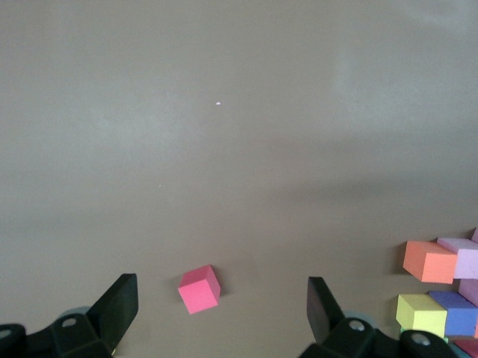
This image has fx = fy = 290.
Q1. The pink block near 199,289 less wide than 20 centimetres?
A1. Yes.

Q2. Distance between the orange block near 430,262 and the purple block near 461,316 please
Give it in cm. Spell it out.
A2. Fourteen centimetres.

